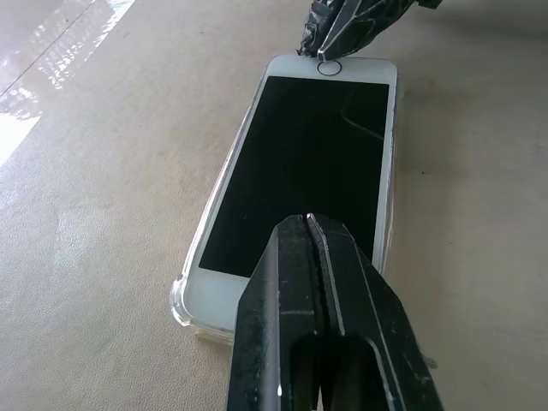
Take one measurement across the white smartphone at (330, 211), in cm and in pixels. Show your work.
Real size: about 6.2 cm
Edges: (223, 167), (389, 236)
Size in the image = sqrt((389 - 223)^2 + (236 - 167)^2) = 180 px
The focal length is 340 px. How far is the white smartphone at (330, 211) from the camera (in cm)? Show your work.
Depth = focal length * real size / size in the image = 340 * 6.2 / 180 = 11.7 cm
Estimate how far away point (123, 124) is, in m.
0.15
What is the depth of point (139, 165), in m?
0.14
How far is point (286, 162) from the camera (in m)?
0.12
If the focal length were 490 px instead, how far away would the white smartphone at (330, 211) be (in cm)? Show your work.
Depth = focal length * real size / size in the image = 490 * 6.2 / 180 = 16.9 cm
